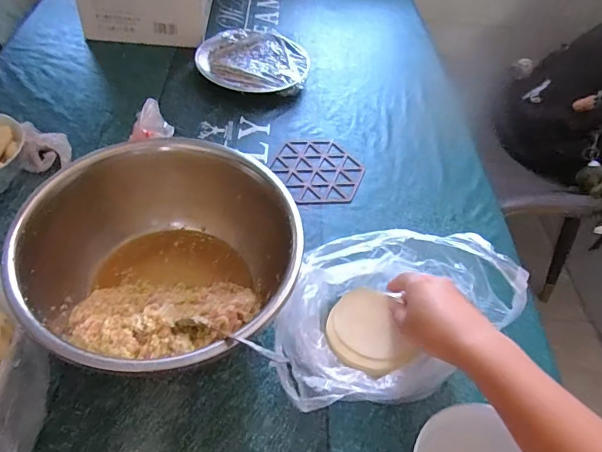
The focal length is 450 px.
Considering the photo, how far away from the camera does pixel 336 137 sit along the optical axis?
2.240ft

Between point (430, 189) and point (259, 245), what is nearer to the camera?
point (259, 245)

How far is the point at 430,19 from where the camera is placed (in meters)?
1.233

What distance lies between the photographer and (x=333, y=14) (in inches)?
37.44

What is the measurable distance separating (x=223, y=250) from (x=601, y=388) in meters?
1.015

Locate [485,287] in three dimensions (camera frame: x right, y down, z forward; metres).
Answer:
(0.180, 0.060, 0.448)

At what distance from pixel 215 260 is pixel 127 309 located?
0.403ft

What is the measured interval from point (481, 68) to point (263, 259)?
102.2 centimetres

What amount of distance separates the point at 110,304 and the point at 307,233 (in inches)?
9.67

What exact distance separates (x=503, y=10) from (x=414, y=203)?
0.836 meters

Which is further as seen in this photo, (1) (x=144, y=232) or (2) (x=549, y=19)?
(2) (x=549, y=19)

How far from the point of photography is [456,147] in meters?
0.697

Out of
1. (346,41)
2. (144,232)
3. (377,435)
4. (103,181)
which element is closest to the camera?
(377,435)

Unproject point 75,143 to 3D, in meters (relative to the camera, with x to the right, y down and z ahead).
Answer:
(-0.314, -0.114, 0.605)

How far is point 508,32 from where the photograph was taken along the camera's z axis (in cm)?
117.8

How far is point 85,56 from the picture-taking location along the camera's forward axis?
76.8 centimetres

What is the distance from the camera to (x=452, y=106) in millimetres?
768

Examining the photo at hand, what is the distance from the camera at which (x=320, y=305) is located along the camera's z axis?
1.512 ft

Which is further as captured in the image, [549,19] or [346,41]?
[549,19]

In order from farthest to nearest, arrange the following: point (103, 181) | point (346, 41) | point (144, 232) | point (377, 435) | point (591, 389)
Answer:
point (591, 389)
point (346, 41)
point (144, 232)
point (103, 181)
point (377, 435)

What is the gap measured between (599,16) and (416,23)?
0.485m

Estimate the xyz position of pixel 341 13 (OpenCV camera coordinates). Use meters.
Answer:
(0.085, -0.453, 0.958)

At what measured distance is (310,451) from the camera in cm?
39.5
